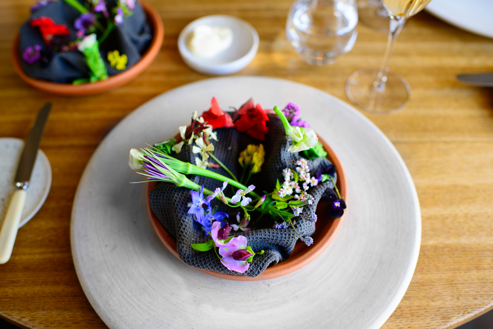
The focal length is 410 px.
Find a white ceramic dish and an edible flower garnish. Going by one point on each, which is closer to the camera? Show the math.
White ceramic dish: pixel (228, 55), depth: about 49.0 cm
Edible flower garnish: pixel (252, 120), depth: about 34.8 cm
Depths: 34.8 < 49.0
Answer: edible flower garnish
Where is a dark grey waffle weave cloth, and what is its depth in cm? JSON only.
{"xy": [263, 180], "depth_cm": 33.8}
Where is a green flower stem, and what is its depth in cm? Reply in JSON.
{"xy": [201, 172], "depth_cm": 31.2}
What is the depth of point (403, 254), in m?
0.336
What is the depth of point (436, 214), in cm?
37.8
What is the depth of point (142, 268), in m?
0.332
